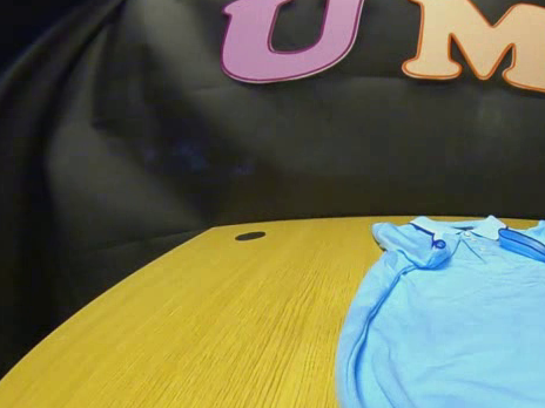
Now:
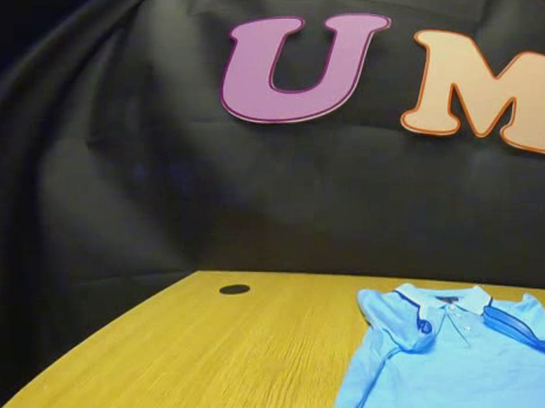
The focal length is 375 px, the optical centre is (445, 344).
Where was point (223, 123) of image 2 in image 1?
[226, 88]
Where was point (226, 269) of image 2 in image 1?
[241, 222]
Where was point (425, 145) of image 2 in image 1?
[429, 91]
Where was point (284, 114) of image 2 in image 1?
[286, 72]
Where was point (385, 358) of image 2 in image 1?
[400, 273]
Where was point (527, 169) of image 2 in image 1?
[534, 108]
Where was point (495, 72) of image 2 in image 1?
[491, 21]
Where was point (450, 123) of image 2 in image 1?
[451, 68]
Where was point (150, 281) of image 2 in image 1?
[166, 244]
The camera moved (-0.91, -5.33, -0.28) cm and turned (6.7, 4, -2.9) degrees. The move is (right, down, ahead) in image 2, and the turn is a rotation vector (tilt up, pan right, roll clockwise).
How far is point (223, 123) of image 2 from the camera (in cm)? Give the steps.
Same point in image 1: (226, 88)
Lens distortion: too large to triangulate
Depth by eye ≈ 49.8 cm
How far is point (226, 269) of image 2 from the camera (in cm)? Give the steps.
Same point in image 1: (241, 222)
Lens distortion: too large to triangulate
Depth by eye ≈ 64.6 cm
